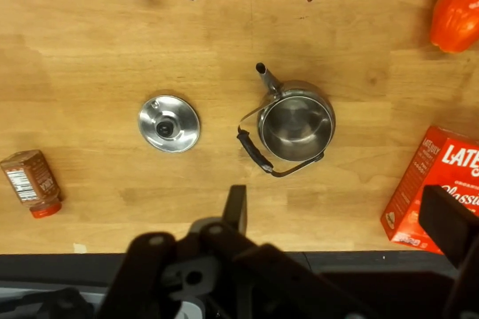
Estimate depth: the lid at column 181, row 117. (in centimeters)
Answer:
That's 50.2 centimeters.
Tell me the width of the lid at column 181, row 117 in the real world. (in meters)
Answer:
Somewhere near 0.095 meters.
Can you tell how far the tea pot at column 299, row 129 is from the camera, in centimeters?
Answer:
52.4 centimeters from the camera.
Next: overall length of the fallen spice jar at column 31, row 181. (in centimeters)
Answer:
Around 11.3 centimeters long.
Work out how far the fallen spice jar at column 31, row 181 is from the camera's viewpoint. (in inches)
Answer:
Close to 20.2 inches.
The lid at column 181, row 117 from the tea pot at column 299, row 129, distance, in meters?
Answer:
Roughly 0.185 meters.
